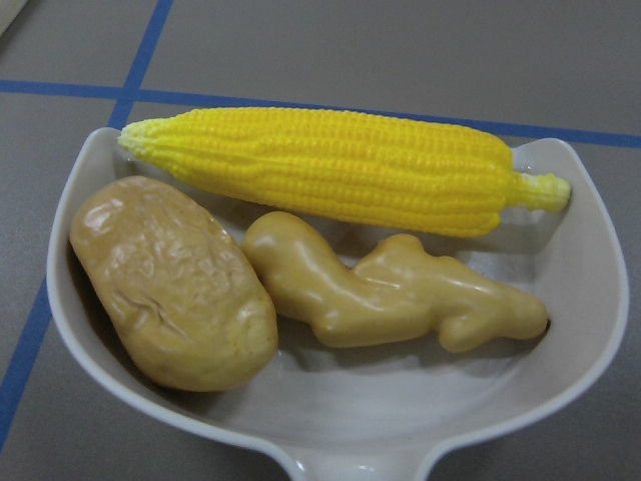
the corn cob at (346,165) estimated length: 20 centimetres
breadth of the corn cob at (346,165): 5 centimetres
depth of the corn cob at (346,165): 19 centimetres
